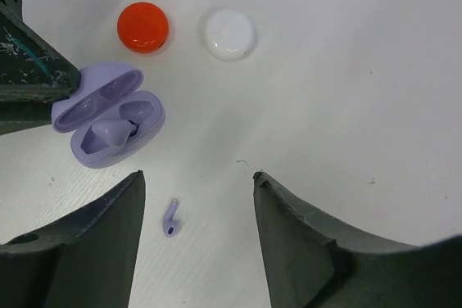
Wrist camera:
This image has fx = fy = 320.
Looking at the white round disc located at <229, 30>, how wide is it? Roughly is fine. Tell me briefly.
About 48 millimeters, judging by the image.
Q: distance between the purple earbud located at <171, 226> and the white round disc located at <229, 30>? Roughly is fine. Tell me briefly.
About 187 millimeters apart.
What distance separates the purple charging case located at <107, 96> from the camera? Roughly is fine. Tell me briefly.
Somewhere near 146 millimeters.
